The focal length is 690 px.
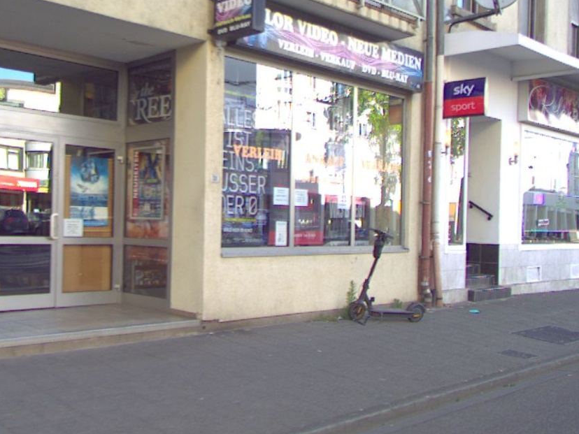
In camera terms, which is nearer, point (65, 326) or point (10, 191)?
point (65, 326)

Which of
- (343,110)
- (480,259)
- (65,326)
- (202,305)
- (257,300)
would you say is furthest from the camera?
(480,259)

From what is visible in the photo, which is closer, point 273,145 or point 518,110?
point 273,145

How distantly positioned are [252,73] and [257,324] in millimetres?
3300

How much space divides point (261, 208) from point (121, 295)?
2132 mm

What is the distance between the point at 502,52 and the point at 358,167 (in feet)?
13.9

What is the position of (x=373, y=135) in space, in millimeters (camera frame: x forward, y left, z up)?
(11611, -1269, 1249)

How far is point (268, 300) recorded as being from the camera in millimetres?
8627

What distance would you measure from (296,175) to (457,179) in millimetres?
4283

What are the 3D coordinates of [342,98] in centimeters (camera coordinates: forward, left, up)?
(1054, -74, 167)

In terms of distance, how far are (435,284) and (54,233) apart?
6308mm

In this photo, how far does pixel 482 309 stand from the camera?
12.0 m

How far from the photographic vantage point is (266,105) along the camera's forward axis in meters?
9.25

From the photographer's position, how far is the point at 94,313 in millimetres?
7616

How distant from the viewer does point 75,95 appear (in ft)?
35.7

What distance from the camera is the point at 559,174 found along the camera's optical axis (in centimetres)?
1814

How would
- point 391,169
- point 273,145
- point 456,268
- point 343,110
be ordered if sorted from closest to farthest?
point 273,145 → point 343,110 → point 391,169 → point 456,268

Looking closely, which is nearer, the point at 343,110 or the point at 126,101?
the point at 126,101

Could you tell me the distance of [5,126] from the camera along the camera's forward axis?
734cm

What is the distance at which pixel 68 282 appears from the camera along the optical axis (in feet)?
26.6

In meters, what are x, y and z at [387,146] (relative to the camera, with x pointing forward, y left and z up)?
(11.47, -1.46, 1.07)

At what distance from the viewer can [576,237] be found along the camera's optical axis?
17295mm

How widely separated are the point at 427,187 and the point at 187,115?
15.4ft
